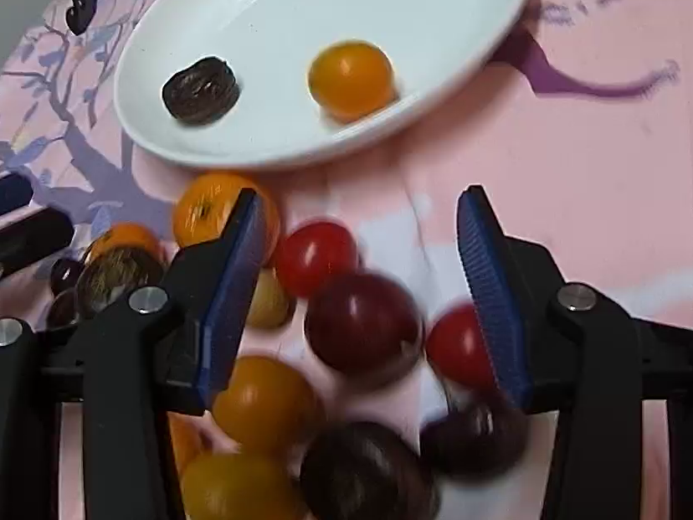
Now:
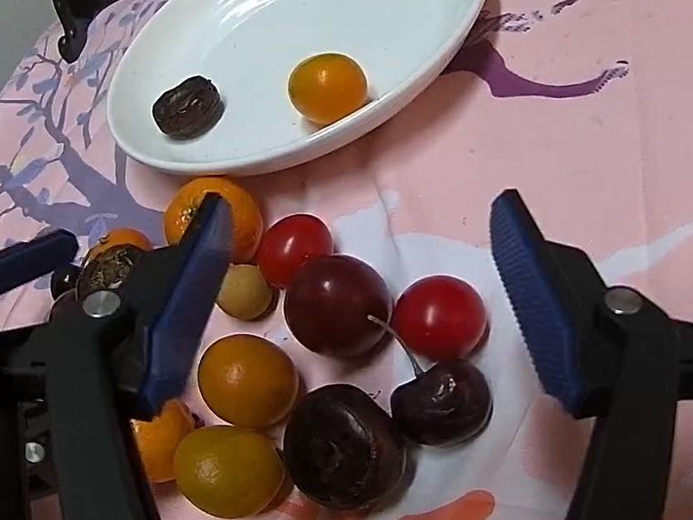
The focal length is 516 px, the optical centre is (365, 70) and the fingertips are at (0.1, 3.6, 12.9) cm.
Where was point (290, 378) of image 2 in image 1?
[308, 401]
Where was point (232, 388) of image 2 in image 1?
[245, 411]
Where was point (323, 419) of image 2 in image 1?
[345, 450]
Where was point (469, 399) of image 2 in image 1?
[506, 434]
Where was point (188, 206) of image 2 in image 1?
[200, 203]
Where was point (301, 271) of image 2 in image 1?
[324, 285]
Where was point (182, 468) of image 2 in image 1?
[189, 494]
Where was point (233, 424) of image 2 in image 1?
[246, 447]
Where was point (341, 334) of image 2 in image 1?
[366, 356]
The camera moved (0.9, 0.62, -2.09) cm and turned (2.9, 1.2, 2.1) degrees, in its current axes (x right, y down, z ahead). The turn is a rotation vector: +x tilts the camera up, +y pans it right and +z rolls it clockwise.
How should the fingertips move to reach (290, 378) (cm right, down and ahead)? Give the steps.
Match in image 1: (308, 401)
Lens distortion: too large to triangulate
Depth by eye ≈ 15.3 cm
Right of the camera ≈ -2.6 cm
Down from the camera ≈ 10.6 cm
Offset = (right, down, depth) - fingertips = (-2.6, 10.6, 15.3) - (0.1, 3.6, 12.9) = (-2.7, 7.0, 2.4) cm
Between the fingers? no
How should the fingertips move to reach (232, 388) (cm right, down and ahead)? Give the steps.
Match in image 1: (245, 411)
Lens distortion: too large to triangulate
Depth by eye ≈ 14.5 cm
Right of the camera ≈ -4.5 cm
Down from the camera ≈ 10.7 cm
Offset = (right, down, depth) - fingertips = (-4.5, 10.7, 14.5) - (0.1, 3.6, 12.9) = (-4.6, 7.1, 1.6) cm
Between the fingers? no
